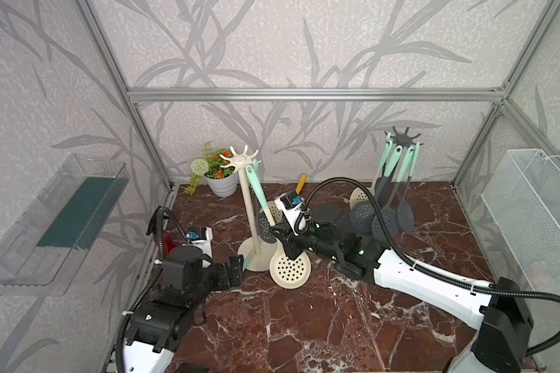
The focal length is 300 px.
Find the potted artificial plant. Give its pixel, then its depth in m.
(221, 181), 1.090 m
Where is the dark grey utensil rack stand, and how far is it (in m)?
(408, 140), 0.775 m
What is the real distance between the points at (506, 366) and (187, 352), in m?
0.731
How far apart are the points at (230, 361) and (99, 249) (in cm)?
49.0
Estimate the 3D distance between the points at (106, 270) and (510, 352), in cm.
98.4
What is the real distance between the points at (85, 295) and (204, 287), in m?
0.448
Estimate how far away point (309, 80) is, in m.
0.950
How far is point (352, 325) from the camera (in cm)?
86.8
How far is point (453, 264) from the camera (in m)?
0.997
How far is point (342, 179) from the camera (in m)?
0.630
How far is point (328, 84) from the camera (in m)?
0.961
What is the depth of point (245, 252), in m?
1.020
